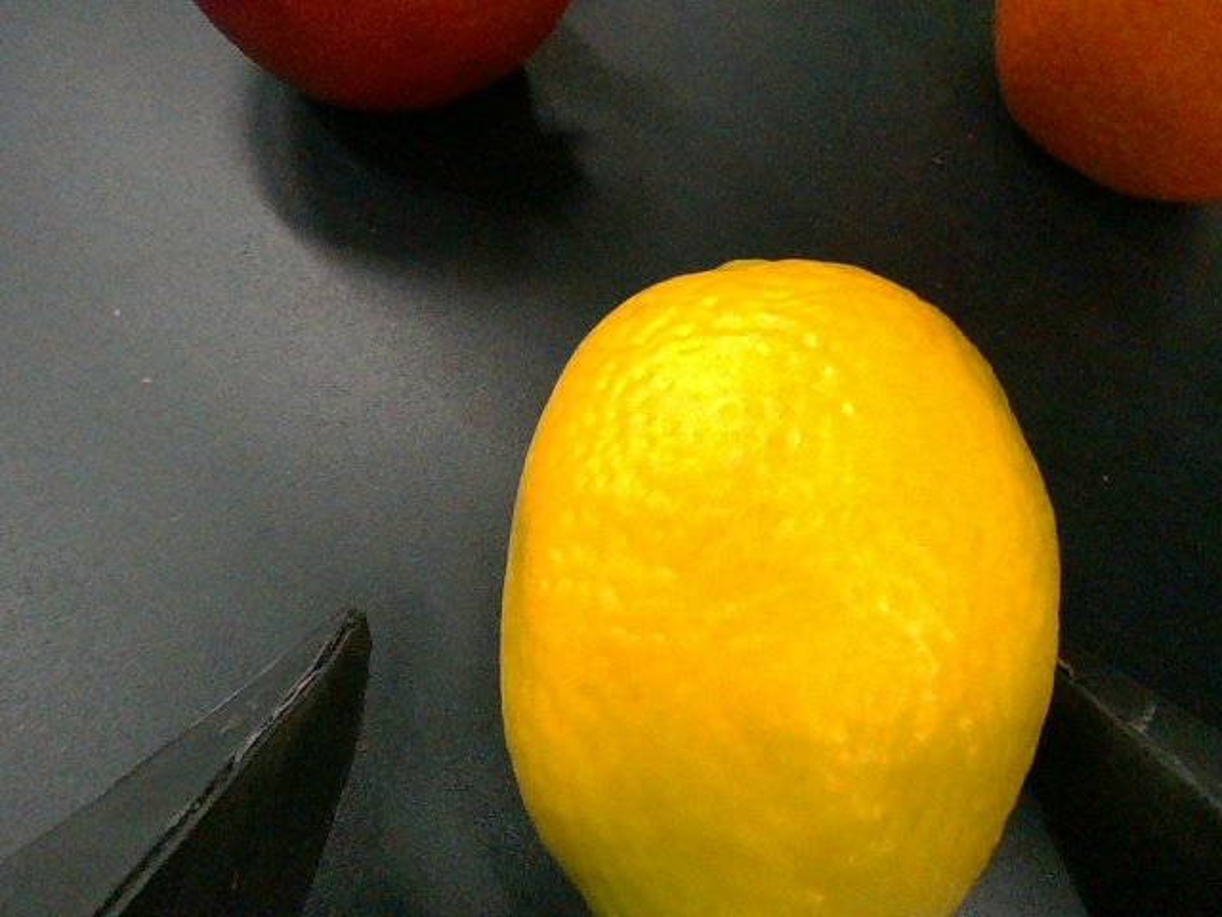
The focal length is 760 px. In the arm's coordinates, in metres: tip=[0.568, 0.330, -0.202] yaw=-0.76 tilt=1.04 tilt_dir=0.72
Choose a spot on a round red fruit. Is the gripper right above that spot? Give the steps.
Round red fruit: at (384, 39)
Spot straight below the gripper: (670, 637)
Offset right in the picture: about -0.051 m
Offset up in the picture: about 0.091 m
Picture right, in the arm's axes = (cos(yaw), sin(yaw)) = (cos(-0.76), sin(-0.76)) = (0.725, -0.689)
Picture up, in the arm's axes = (-sin(yaw), cos(yaw)) = (0.689, 0.725)
Move = offset right * picture right + offset up * picture up = -0.051 * (0.725, -0.689) + 0.091 * (0.689, 0.725) = (0.026, 0.101) m
Target = tip + move = (0.568, 0.330) + (0.026, 0.101) = (0.594, 0.431) m
Length of the move = sqrt(0.026^2 + 0.101^2) = 0.104 m
Lined up (within 0.02 m)? 0.104 >= 0.02, so no
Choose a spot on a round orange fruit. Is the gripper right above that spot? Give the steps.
Round orange fruit: at (1127, 86)
Spot straight below the gripper: (670, 637)
Offset right in the picture: about 0.085 m
Offset up in the picture: about 0.105 m
Picture right, in the arm's axes = (cos(yaw), sin(yaw)) = (cos(-0.76), sin(-0.76)) = (0.725, -0.689)
Picture up, in the arm's axes = (-sin(yaw), cos(yaw)) = (0.689, 0.725)
Move = offset right * picture right + offset up * picture up = 0.085 * (0.725, -0.689) + 0.105 * (0.689, 0.725) = (0.134, 0.018) m
Target = tip + move = (0.568, 0.330) + (0.134, 0.018) = (0.702, 0.348) m
Length of the move = sqrt(0.134^2 + 0.018^2) = 0.135 m
Lined up (within 0.02 m)? 0.135 >= 0.02, so no
